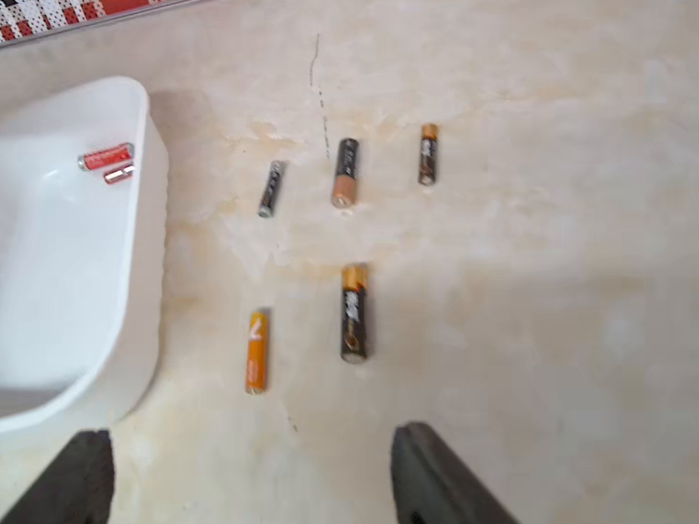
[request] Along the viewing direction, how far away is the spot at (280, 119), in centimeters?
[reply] about 37.0 cm
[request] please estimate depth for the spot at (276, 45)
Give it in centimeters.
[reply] about 42.2 cm
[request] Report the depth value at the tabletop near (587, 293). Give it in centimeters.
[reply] about 27.7 cm
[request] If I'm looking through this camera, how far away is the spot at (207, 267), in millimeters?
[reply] about 308 mm
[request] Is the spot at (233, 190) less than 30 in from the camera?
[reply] yes
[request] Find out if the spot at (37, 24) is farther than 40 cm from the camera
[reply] yes
